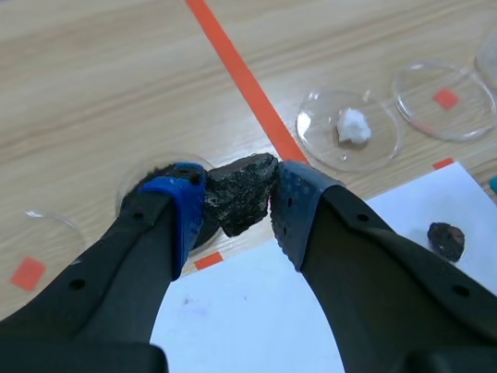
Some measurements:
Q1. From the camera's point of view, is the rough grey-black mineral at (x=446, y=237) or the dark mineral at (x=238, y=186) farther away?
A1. The rough grey-black mineral.

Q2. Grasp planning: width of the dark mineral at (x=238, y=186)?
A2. 0.023 m.

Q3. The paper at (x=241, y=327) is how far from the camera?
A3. 0.246 m.

